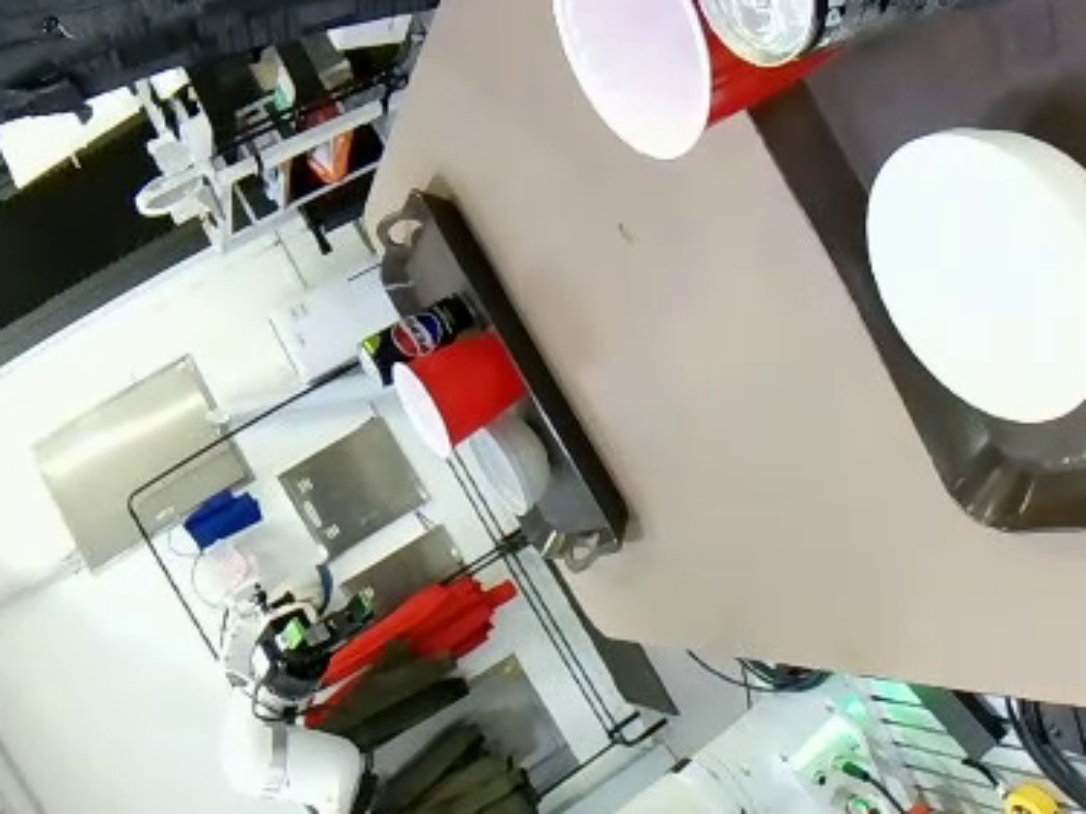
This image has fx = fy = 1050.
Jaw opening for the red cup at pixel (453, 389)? 8.2 cm
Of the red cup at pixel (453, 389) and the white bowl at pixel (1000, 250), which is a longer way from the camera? the red cup
